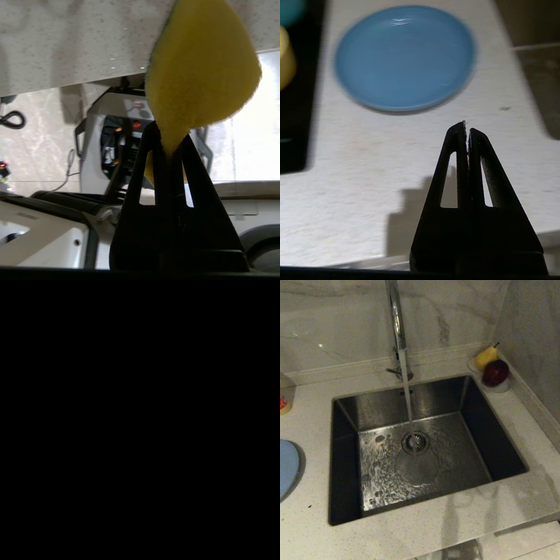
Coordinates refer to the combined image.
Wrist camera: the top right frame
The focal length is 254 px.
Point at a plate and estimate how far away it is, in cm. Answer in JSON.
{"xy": [404, 58], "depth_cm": 38.5}
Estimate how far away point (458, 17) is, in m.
0.434
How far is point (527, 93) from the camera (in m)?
0.345
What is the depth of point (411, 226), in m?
0.262
